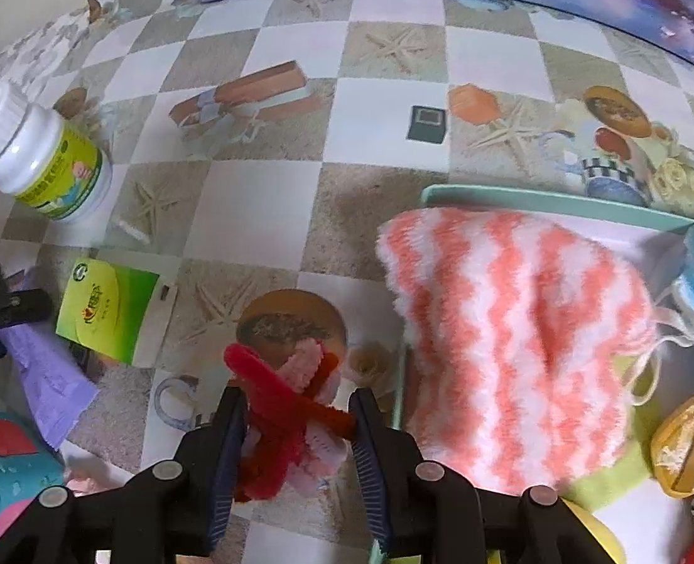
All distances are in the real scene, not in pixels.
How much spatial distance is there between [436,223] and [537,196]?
6.4 cm

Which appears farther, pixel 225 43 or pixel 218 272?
pixel 225 43

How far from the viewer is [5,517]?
0.372 feet

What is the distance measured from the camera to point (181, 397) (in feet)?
0.567

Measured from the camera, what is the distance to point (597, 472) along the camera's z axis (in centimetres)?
11.9

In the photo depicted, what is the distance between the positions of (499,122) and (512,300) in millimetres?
126

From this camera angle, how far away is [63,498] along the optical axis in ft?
0.177

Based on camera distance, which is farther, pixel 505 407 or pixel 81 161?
pixel 81 161

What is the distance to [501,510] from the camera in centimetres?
7.0

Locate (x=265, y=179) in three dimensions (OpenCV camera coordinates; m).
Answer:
(-0.043, -0.055, 0.200)

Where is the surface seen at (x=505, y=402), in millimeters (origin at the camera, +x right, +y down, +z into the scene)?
(52, 38, 112)

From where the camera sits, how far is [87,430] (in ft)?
0.568

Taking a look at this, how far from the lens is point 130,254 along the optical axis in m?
0.199

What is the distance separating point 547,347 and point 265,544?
0.149 metres

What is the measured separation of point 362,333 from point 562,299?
0.090m

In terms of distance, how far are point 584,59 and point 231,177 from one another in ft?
0.831

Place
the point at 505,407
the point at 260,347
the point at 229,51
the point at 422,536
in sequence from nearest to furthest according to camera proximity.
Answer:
the point at 422,536 → the point at 505,407 → the point at 260,347 → the point at 229,51

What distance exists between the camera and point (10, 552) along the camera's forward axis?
0.117ft

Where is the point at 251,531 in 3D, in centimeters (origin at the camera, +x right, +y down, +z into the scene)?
(-4.2, 11.8, 15.1)

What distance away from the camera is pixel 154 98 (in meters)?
0.234

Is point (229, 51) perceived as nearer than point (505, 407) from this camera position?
No

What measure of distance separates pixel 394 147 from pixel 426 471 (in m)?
0.162

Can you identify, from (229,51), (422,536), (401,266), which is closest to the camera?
(422,536)
